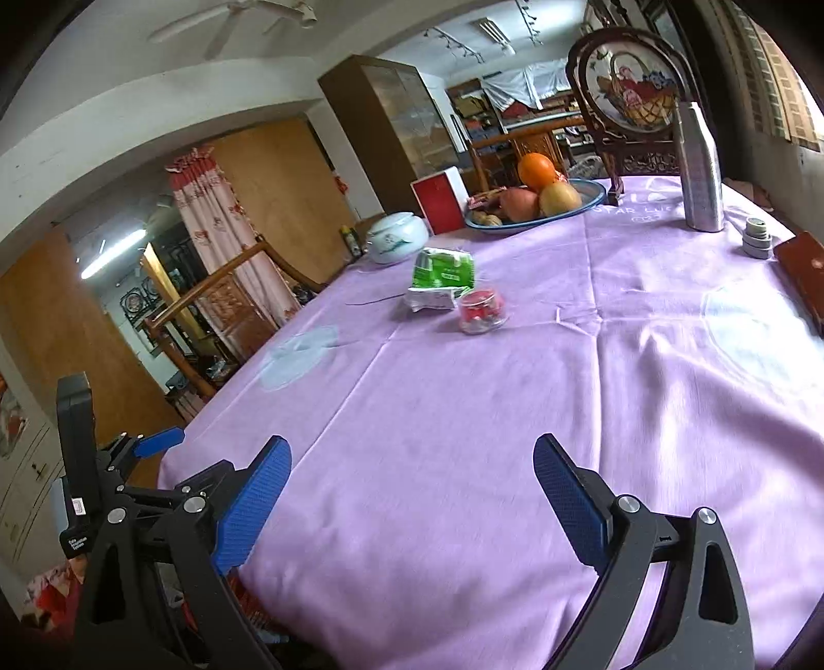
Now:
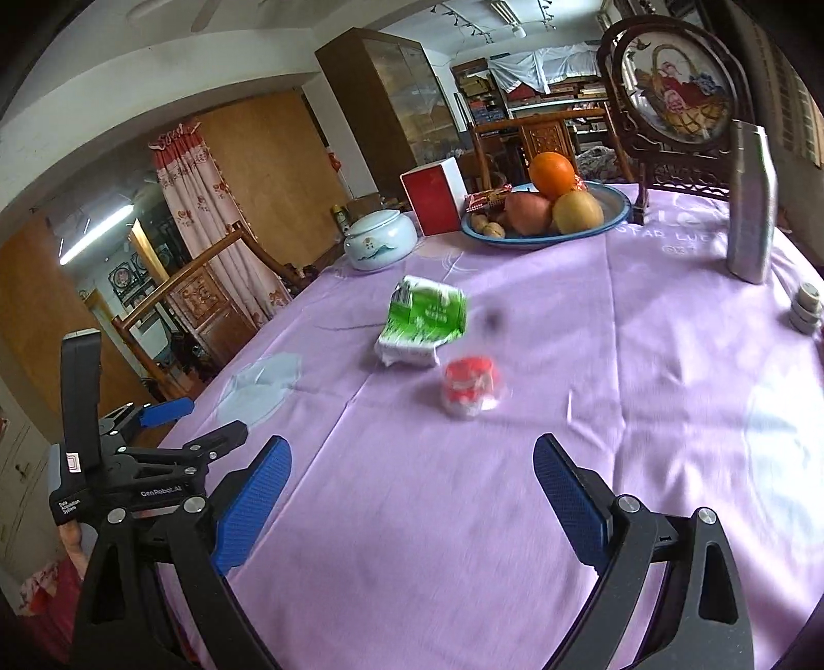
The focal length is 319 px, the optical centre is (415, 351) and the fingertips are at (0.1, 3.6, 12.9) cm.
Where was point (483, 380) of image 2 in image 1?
[490, 302]
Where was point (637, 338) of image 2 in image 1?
[607, 272]
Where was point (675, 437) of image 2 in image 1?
[642, 320]
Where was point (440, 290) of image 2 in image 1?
[452, 255]
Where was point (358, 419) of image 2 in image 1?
[393, 350]
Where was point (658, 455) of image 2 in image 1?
[630, 331]
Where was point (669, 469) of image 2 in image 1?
[640, 337]
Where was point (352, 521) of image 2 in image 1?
[394, 412]
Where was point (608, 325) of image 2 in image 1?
[585, 269]
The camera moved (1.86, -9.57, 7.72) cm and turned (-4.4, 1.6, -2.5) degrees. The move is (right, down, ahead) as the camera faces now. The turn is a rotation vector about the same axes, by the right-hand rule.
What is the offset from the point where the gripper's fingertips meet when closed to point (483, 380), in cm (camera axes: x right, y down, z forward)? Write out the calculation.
Match in image 1: (490, 302)
Lens distortion: small
Without the rotation = (490, 302) rotated by (4.4, -1.6, 2.5) degrees = (484, 280)
Shift in y = 280 - 380 = -100 px
Pixels from centre = 280 - 351 = -71 px
Depth = (focal length * move down - pixels from centre * move ahead) / shift = (319 * (-9.57) - (-71) * 7.72) / (-100) = (-3052.83 - (-548.12)) / (-100) = -2504.71 / (-100) = 25.0 cm
Right of the camera = (x - centre x) * depth / focal length = (483 - 415) * 25.0 / 319 = 5.3 cm
Down from the camera = (y - centre y) * depth / focal length = (380 - 351) * 25.0 / 319 = 2.3 cm
From the fingertips = (right, down, depth) - fingertips = (5.3, 2.3, 25.0) - (0.1, 3.6, 12.9) = (5.2, -1.3, 12.1) cm
Would the fingertips close on that exact spot? no
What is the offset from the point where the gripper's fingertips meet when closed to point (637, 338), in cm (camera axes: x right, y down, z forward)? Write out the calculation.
Match in image 1: (607, 272)
Lens distortion: too large to triangulate
Depth ~ 24.2 cm
Right of the camera ~ 20.5 cm
Down from the camera ~ -1.2 cm
From the fingertips = (right, down, depth) - fingertips = (20.5, -1.2, 24.2) - (0.1, 3.6, 12.9) = (20.4, -4.8, 11.3) cm
Would the fingertips close on that exact spot? no
